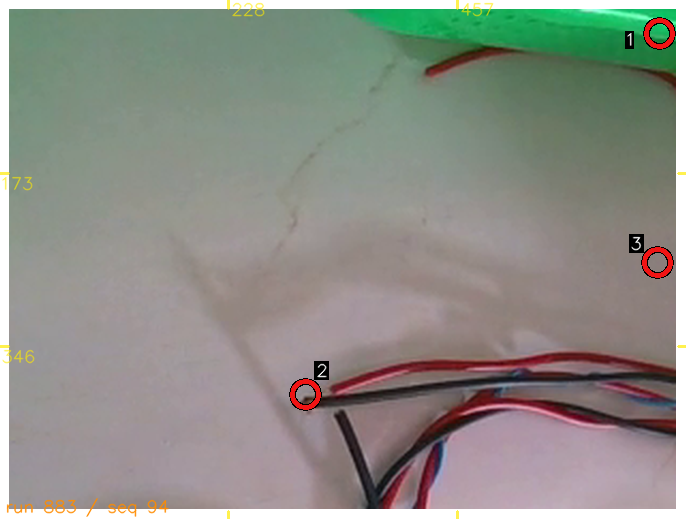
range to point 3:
30.3 centimeters
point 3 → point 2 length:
14.7 centimeters
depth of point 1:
19.6 centimeters
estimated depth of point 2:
24.3 centimeters
